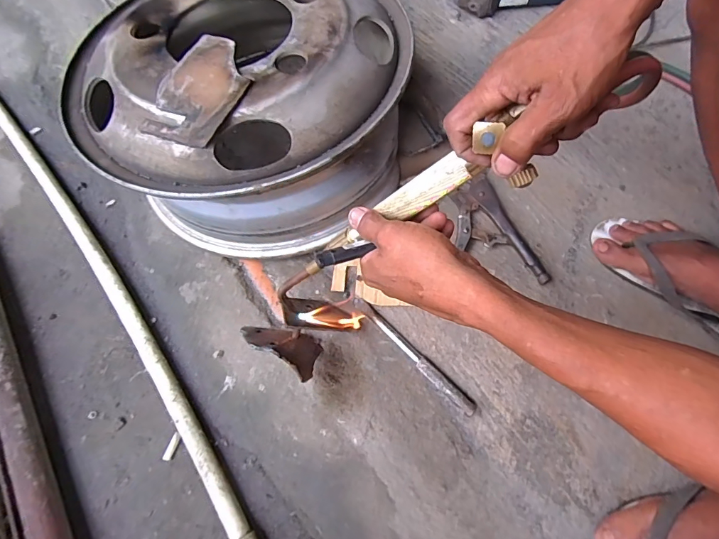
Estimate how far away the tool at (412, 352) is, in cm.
51.3
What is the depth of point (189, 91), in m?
0.428
